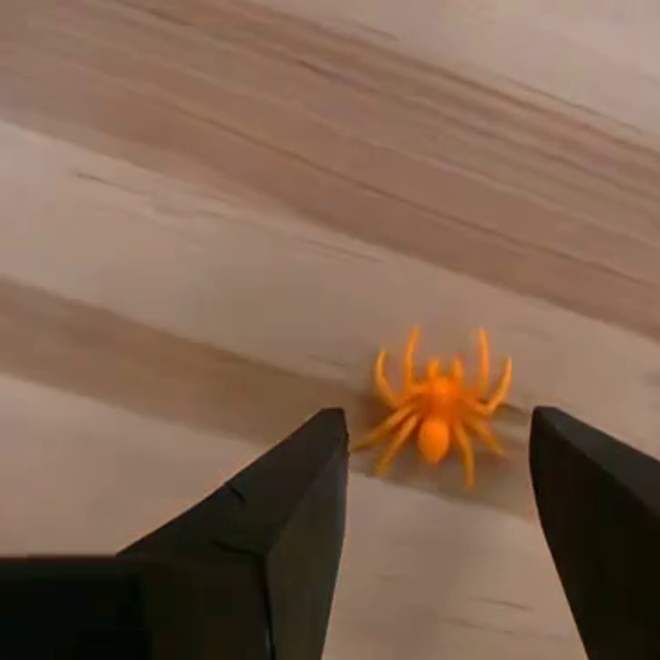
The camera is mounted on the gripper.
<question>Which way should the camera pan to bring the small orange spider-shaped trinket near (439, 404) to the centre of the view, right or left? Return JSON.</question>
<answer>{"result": "right"}</answer>
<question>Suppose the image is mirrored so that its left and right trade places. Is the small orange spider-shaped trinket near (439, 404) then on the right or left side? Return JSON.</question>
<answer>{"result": "left"}</answer>
